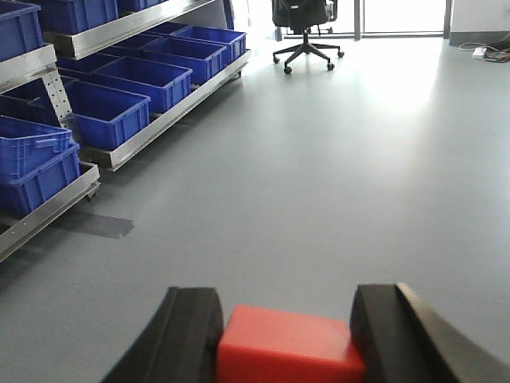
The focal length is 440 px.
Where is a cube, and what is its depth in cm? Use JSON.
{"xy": [288, 366], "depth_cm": 9.6}
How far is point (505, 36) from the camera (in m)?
3.74
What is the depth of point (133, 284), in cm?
165.8
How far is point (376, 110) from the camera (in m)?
2.84
